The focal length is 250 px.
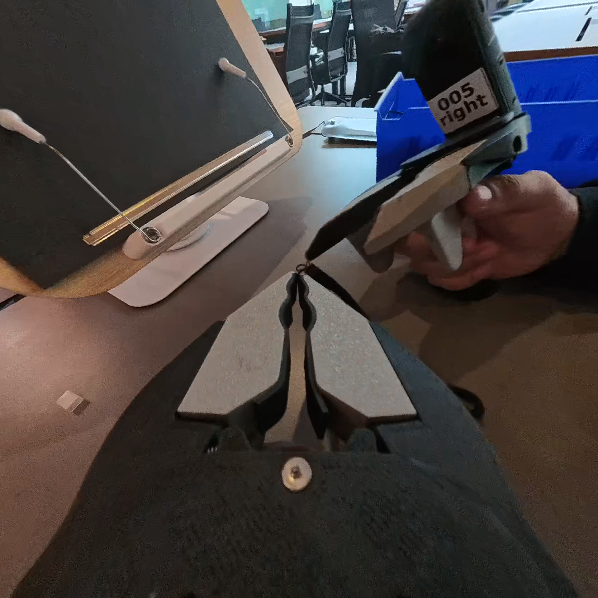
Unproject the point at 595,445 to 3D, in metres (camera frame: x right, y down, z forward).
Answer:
(0.169, 0.084, 0.143)

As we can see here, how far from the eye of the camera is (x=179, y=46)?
217 millimetres

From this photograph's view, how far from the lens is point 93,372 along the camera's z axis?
0.214m

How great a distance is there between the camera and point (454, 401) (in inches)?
2.67

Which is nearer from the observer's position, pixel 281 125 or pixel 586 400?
pixel 586 400

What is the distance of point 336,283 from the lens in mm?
222

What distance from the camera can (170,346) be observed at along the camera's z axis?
22.3cm

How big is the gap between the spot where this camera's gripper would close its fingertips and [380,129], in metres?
0.248

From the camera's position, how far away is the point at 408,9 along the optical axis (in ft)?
12.722

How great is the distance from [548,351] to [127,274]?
308mm

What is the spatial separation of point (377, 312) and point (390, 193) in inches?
3.83

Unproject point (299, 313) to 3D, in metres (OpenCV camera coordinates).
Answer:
(0.001, 0.014, 0.232)

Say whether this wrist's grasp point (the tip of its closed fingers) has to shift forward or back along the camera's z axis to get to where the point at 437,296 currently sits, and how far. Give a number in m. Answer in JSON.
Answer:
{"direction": "forward", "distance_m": 0.074}

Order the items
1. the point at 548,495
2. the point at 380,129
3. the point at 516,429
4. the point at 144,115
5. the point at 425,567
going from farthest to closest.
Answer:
the point at 380,129, the point at 144,115, the point at 516,429, the point at 548,495, the point at 425,567

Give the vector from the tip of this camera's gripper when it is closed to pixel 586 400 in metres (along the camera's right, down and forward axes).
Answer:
(0.182, 0.079, 0.006)

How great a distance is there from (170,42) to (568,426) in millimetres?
403

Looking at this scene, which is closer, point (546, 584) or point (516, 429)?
point (546, 584)

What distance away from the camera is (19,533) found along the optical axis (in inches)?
5.74

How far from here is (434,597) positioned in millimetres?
37

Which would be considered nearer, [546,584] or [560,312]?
[546,584]

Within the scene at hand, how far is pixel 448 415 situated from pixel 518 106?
23.4 cm

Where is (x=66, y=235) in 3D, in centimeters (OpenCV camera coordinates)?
(-14.4, -3.9, 15.6)

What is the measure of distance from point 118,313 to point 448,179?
0.301 metres

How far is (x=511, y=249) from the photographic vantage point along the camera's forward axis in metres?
0.191

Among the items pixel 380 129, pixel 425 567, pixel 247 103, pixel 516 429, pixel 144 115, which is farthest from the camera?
pixel 380 129

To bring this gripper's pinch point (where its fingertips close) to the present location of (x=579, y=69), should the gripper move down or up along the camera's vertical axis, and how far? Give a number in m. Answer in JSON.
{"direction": "up", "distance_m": 0.287}

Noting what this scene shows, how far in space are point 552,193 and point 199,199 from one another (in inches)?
9.84
